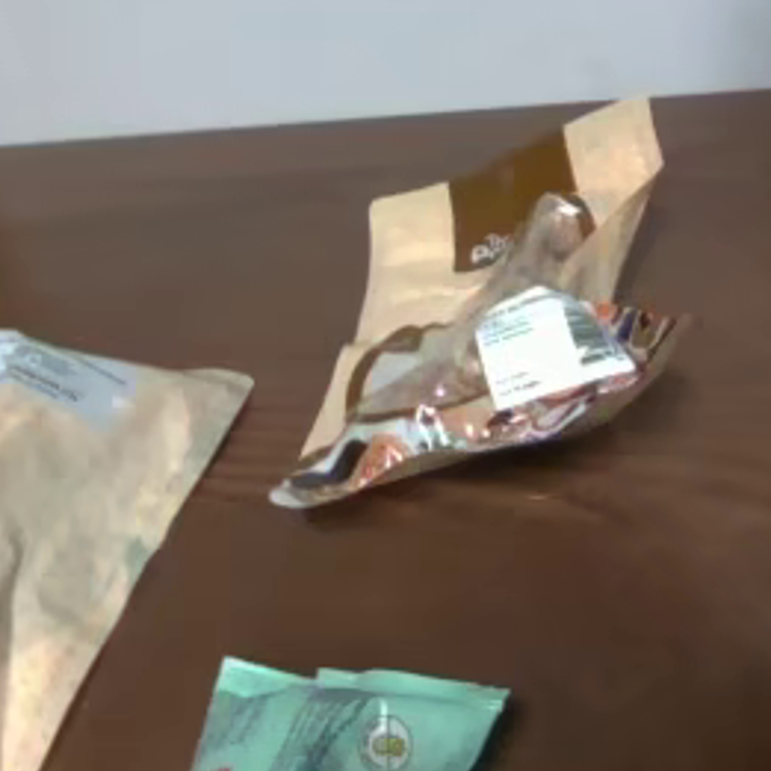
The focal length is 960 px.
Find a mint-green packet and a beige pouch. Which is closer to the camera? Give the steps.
Mint-green packet: at (344, 728), depth: about 23.2 cm
Beige pouch: at (54, 447), depth: about 35.4 cm
Comparison: 23.2 < 35.4
Closer to the camera: mint-green packet
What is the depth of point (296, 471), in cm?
35.2
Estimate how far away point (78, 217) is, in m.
0.60
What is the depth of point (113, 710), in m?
0.29
